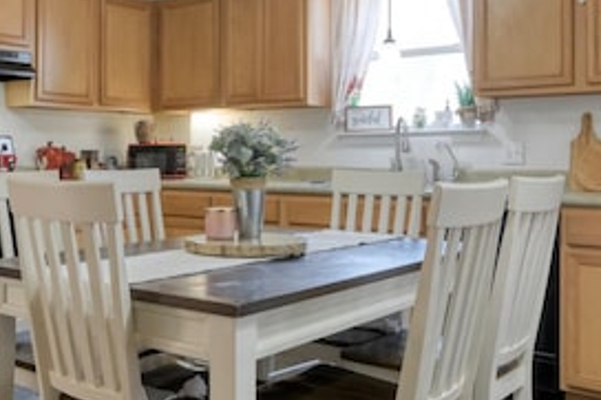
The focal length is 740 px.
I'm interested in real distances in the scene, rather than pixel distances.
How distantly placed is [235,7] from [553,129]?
204cm

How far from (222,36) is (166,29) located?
51 cm

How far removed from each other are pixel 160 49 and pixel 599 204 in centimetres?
305

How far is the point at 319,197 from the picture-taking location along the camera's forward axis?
3.97 m

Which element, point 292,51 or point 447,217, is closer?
point 447,217

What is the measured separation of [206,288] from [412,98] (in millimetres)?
2921

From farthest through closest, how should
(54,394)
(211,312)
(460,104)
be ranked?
1. (460,104)
2. (54,394)
3. (211,312)

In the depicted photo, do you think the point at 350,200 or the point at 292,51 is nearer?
the point at 350,200

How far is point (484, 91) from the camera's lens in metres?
3.83

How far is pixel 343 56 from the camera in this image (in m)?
4.52

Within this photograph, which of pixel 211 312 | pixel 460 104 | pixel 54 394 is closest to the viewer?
pixel 211 312

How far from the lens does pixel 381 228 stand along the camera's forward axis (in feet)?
10.2

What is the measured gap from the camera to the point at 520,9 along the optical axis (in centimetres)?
370

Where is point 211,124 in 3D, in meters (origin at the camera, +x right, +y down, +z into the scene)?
(-0.64, -0.53, 5.23)

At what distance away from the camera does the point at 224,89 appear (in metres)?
4.75

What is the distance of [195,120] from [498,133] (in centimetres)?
217

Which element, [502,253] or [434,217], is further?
[502,253]

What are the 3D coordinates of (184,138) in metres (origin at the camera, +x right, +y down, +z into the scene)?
(-0.85, -0.45, 5.31)

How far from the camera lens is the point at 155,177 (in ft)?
9.93

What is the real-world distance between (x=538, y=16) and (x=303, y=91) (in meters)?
1.37

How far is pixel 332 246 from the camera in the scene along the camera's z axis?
247 centimetres

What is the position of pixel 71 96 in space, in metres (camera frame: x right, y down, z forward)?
(-1.45, -0.66, 4.55)

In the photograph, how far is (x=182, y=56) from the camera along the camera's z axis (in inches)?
195
